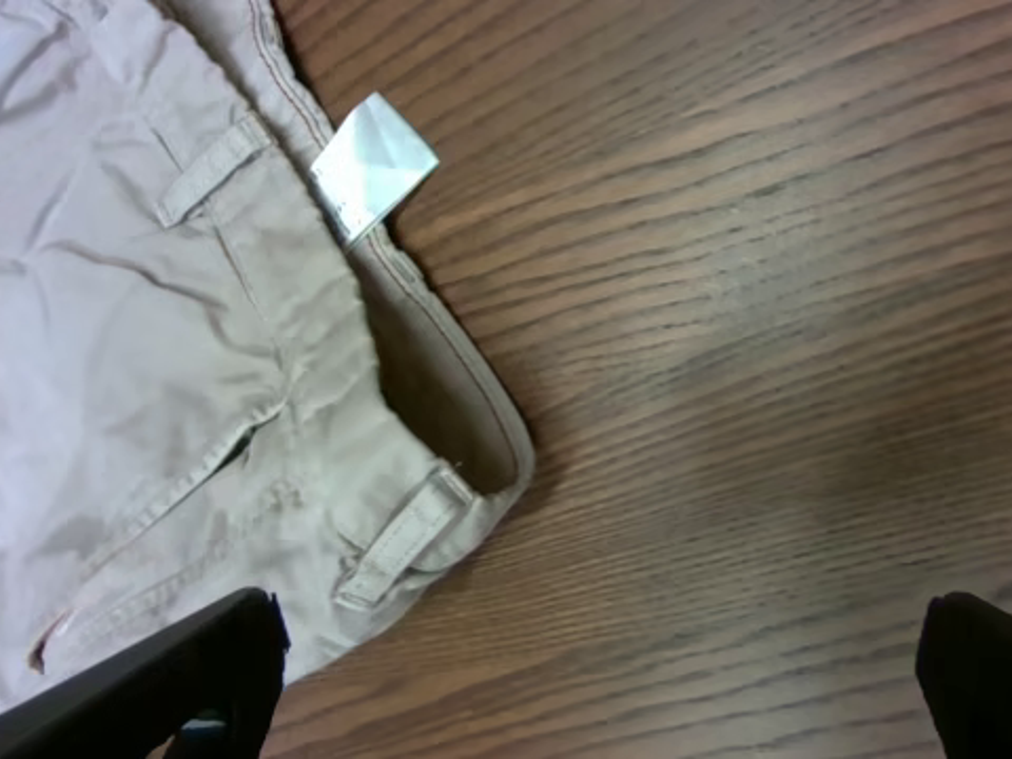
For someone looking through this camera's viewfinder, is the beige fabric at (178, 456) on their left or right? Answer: left
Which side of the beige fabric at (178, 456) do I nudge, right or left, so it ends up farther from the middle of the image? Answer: right
